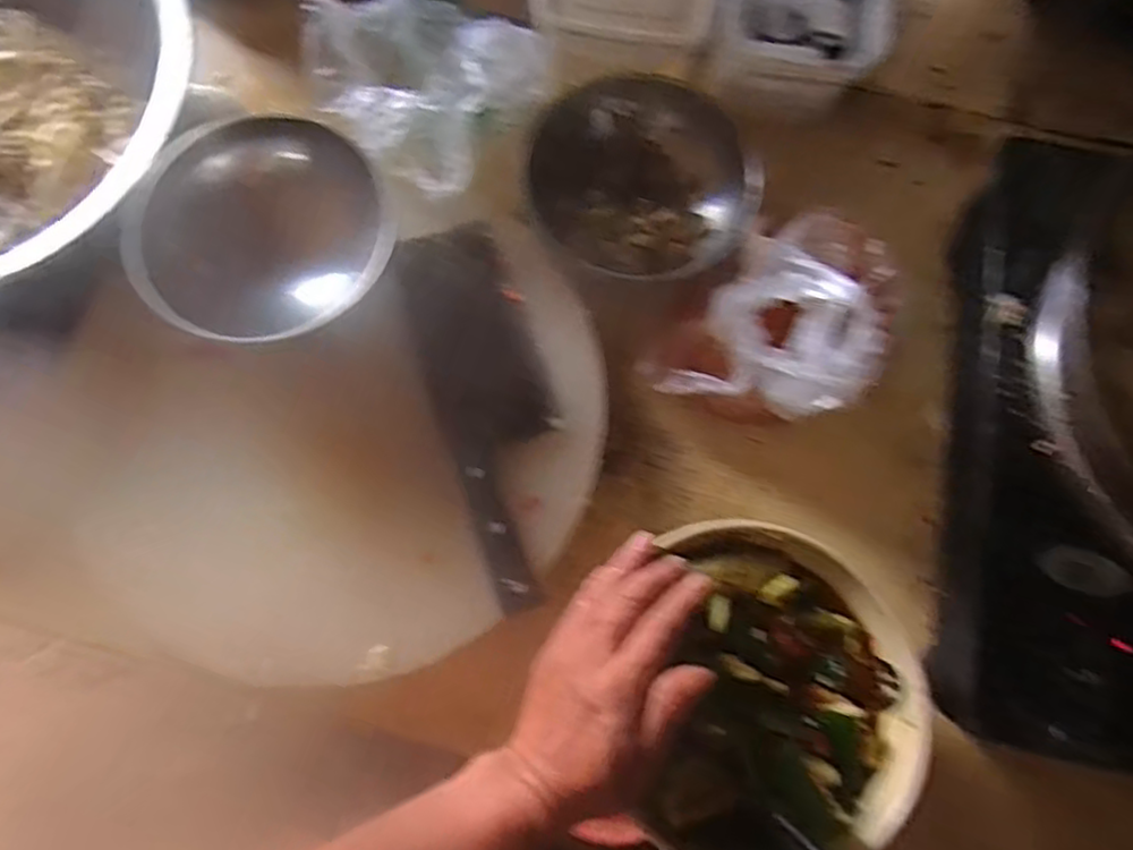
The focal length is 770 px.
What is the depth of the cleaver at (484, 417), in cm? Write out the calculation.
Opposite edges: (417, 236), (537, 601)
Real size ~ 27.0 cm
Apparent size = sqrt((537 - 417)**2 + (601 - 236)**2) = 384 px
Distance from the camera = focal length * real size / apparent size = 770 * 27.0 / 384 = 54.1 cm
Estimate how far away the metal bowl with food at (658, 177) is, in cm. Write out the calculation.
Opposite edges: (524, 180), (764, 180)
Real size ~ 18.5 cm
Apparent size = 764 - 524 = 240 px
Distance from the camera = focal length * real size / apparent size = 770 * 18.5 / 240 = 59.4 cm
